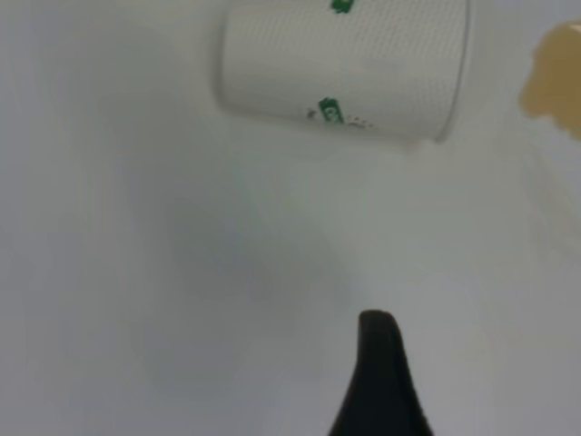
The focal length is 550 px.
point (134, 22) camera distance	346 millimeters
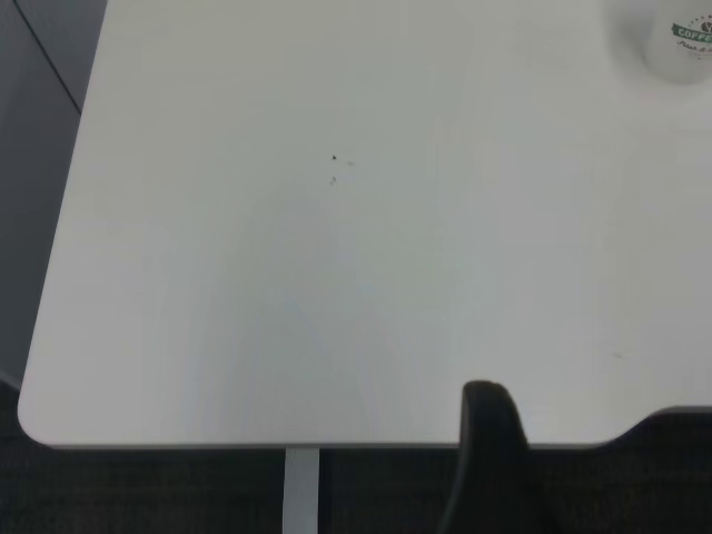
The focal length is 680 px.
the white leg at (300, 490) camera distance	1267 millimeters
